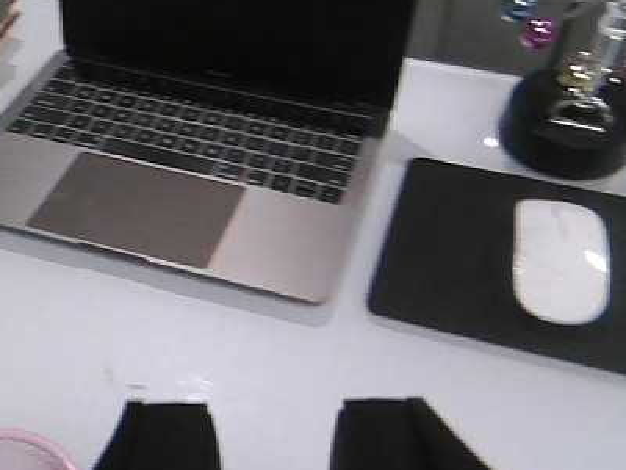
(1) Out of pixel (609, 395) and pixel (415, 227), which one is the farther away? Tell me briefly.
Solution: Pixel (415, 227) sits farther back.
(2) Estimate the camera's range to pixel (190, 409). No need to be exact. Tell me briefly.
Solution: Somewhere near 0.11m.
(3) How far is pixel (229, 99) from pixel (415, 227)? No need to be exact. Tell me briefly.
Solution: 0.20m or so.
(4) What distance is there between pixel (69, 442) and pixel (351, 354)? No need to be exact. Tell me briefly.
Solution: I get 0.18m.
(5) How far is pixel (351, 354) from where the picture was taken? No need to be exact. Tell me briefly.
Solution: I'd say 0.49m.
(6) Give the depth of pixel (276, 180) relative to the camera. No need to be exact. Tell me briefly.
Solution: It's about 0.58m away.
(7) How far back from the lens is pixel (229, 99)? No need to be exact. Tell me briefly.
Solution: About 0.64m from the camera.
